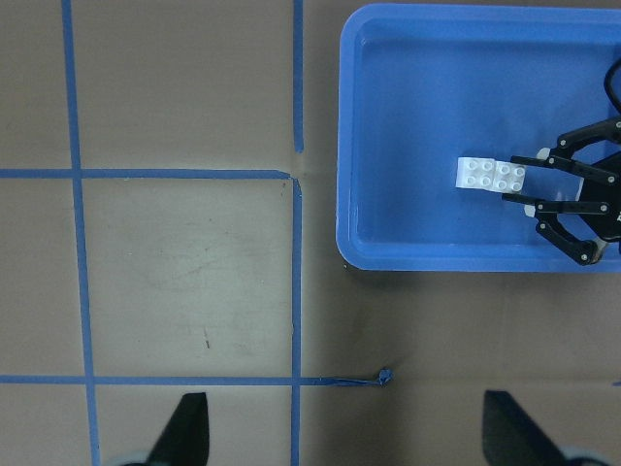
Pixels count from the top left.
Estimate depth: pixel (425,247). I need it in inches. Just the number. 19.8
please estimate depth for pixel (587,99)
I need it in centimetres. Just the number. 48.1
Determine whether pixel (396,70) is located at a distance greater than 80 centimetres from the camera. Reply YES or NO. NO.
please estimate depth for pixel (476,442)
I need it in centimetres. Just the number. 54.1
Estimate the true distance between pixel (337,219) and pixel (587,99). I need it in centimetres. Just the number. 30.0
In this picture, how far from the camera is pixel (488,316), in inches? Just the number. 20.4
